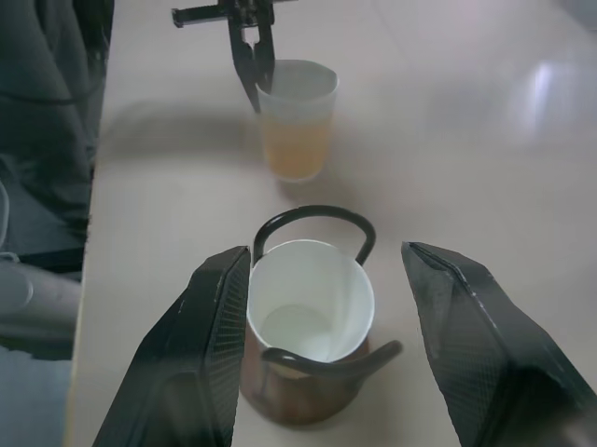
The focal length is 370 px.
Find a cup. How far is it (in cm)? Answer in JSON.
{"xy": [297, 107], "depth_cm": 29.5}
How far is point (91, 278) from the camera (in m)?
0.294
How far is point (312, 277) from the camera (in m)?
0.250
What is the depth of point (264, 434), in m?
0.241
